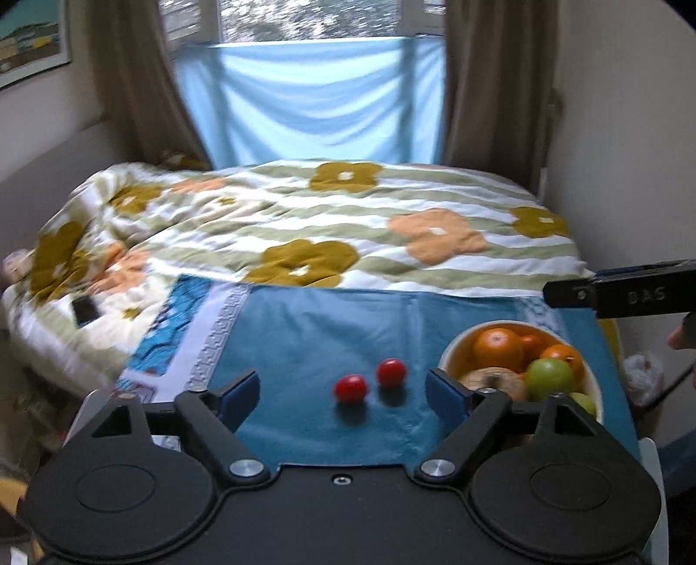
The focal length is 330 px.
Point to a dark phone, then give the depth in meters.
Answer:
[85,311], 0.708 meters

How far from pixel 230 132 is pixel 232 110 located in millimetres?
124

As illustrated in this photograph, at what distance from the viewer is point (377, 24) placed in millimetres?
1079

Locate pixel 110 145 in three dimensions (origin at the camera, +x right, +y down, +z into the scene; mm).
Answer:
(-1194, -807, 1205)

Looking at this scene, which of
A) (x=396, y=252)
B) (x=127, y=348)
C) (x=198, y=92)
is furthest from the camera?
(x=198, y=92)

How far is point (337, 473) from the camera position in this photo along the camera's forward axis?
63 millimetres

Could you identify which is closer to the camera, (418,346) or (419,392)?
(419,392)

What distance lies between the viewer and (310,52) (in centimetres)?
117.7

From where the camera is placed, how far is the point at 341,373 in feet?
1.182

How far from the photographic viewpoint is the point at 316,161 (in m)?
1.272

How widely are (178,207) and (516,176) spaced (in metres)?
1.488

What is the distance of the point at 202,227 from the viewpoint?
98.1 centimetres

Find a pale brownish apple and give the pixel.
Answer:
[492,380]

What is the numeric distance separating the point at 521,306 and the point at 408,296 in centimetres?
17.2

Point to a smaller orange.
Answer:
(566, 359)

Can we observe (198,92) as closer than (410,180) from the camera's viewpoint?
No

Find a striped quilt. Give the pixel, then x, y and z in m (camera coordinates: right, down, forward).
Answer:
[348, 217], at (0.018, -0.255, 0.964)

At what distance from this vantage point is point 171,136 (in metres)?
1.404

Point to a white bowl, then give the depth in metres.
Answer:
[453,354], 0.332 metres

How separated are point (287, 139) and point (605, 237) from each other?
1.488 m

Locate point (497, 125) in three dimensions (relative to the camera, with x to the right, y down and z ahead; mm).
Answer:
(702, -798, 1189)

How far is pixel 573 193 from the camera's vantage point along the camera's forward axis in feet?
3.328

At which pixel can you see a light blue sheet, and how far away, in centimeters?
(313, 100), 135.0 centimeters
